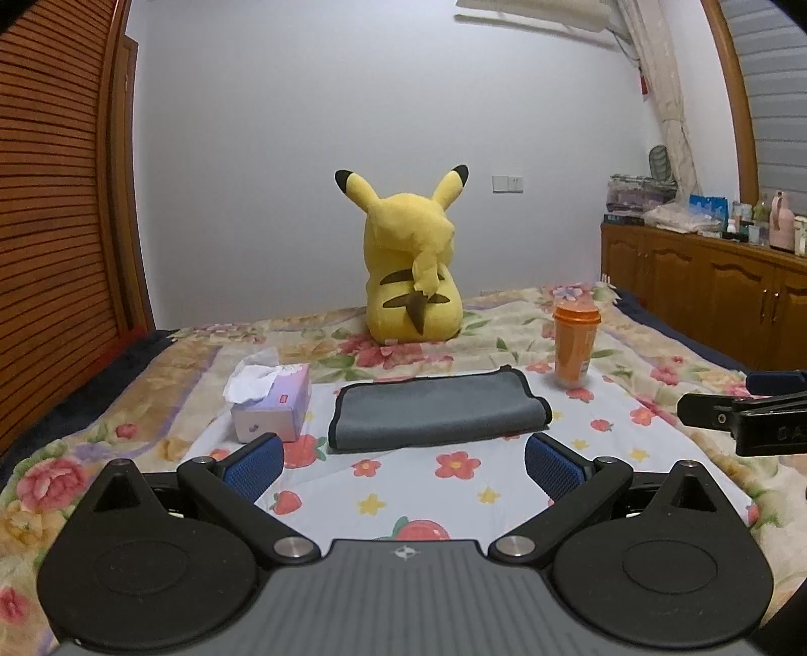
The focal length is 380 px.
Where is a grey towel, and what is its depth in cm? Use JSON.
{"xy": [436, 412], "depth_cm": 52.7}
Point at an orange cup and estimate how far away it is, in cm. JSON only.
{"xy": [574, 343], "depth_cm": 57.1}
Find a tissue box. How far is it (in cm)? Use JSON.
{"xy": [272, 404], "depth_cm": 48.3}
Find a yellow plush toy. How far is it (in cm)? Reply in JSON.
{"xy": [410, 268], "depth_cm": 86.2}
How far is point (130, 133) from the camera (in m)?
1.342
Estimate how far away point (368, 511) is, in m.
0.367
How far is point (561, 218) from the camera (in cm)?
187.4
